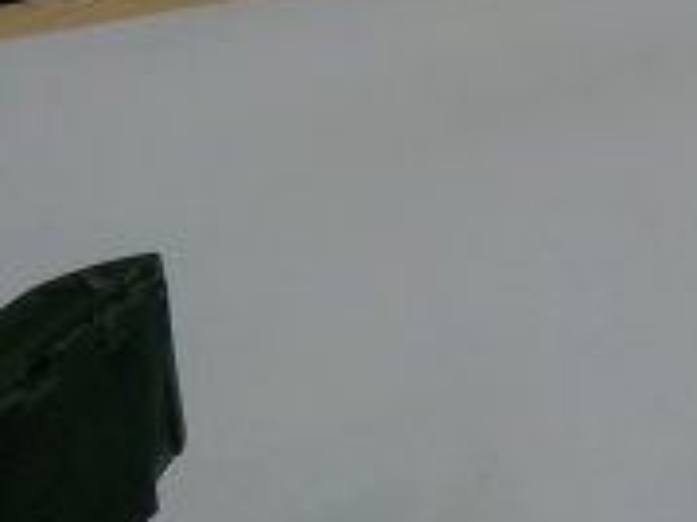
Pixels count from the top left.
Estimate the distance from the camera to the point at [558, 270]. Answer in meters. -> The depth is 0.243m.
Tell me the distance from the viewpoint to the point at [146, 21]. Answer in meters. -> 0.404m or so.
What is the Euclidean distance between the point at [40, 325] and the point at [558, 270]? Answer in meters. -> It comes to 0.186m.
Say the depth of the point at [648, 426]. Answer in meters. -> It's about 0.195m away.
